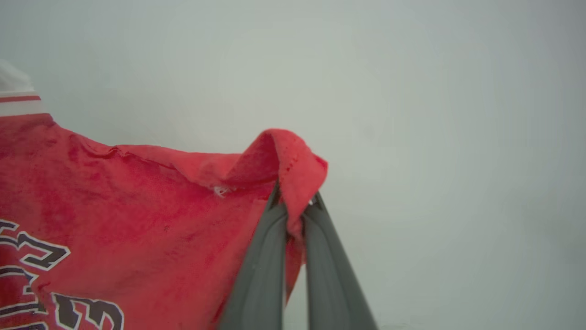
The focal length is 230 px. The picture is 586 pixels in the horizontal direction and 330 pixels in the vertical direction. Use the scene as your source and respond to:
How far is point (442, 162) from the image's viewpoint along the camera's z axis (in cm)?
34.1

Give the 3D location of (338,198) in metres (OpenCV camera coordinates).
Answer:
(0.078, 0.061, 0.382)

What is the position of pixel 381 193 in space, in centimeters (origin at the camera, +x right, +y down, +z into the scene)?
(14.7, 5.2, 36.9)

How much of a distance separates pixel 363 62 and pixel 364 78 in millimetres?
21

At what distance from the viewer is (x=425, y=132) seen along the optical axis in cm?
33.1

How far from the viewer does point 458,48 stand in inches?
12.47

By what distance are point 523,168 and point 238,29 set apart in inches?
19.48

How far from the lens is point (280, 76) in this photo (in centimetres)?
33.9

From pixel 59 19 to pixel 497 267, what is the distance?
96.0cm

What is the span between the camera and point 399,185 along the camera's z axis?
1.182 feet

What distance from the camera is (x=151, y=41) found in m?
0.411

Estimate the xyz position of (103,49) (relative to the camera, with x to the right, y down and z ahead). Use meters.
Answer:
(-0.371, -0.221, 0.431)

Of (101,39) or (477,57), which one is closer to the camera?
(477,57)

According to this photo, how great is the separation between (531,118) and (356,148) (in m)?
0.252

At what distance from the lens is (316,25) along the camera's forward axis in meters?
0.323

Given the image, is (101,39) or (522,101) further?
(101,39)

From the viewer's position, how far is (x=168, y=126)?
17.64 inches

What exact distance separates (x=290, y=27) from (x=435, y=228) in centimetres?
39.6

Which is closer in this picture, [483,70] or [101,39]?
[483,70]

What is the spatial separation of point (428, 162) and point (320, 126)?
0.175m

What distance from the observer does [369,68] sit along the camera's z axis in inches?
12.50
